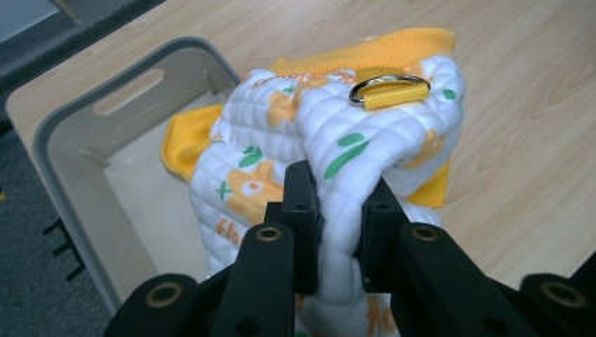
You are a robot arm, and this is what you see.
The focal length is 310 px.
Q: Estimate the camera's range to the spot at pixel 18,157. Measure in mm.
A: 1045
Q: Estimate the camera's range to the spot at pixel 318,240. Measure in mm.
A: 84
Q: Estimate the camera's range to the spot at pixel 363,13. Measure in mm.
A: 422
Q: Estimate the camera's range to the spot at pixel 274,260. Measure in mm.
A: 63
